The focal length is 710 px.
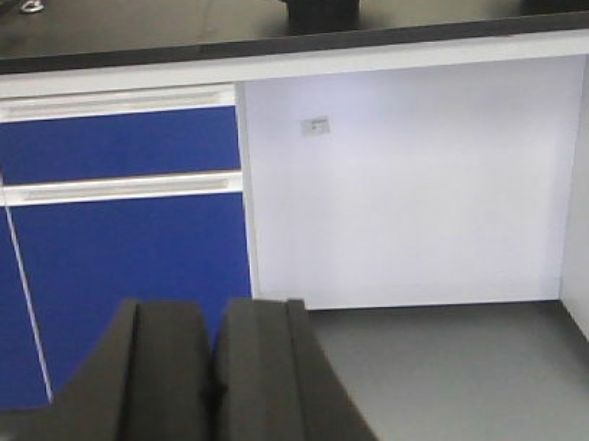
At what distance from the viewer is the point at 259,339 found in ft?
0.330

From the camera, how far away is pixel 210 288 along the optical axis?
48.69 inches

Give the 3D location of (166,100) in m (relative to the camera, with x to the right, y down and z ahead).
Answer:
(-0.195, -0.184, 1.069)

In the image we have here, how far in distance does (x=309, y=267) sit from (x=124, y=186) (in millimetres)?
607

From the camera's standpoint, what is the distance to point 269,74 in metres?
1.051

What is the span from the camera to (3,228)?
3.809ft

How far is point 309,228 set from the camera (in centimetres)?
158.7

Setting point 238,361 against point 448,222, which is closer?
point 238,361

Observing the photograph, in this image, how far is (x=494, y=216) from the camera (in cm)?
159.5

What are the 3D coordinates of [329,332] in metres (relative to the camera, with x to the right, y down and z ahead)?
(0.076, 0.249, 1.638)

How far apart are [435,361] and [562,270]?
36.2 centimetres

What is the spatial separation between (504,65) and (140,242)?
78.8 cm

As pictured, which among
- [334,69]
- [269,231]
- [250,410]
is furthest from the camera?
[269,231]

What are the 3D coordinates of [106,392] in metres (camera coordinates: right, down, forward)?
(-0.023, 0.021, 0.087)

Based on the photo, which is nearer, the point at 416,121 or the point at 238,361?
the point at 238,361

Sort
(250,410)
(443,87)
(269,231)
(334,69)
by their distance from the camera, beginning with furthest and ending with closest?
(269,231) > (443,87) > (334,69) > (250,410)

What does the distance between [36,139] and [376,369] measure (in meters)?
0.840

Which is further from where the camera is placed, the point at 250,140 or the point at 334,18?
the point at 250,140

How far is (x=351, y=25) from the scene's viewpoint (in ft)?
3.419

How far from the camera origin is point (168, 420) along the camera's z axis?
3.44 inches

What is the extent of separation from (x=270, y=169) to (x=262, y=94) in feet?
0.550

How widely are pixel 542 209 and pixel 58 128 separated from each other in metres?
1.029

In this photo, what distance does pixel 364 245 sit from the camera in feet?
5.295
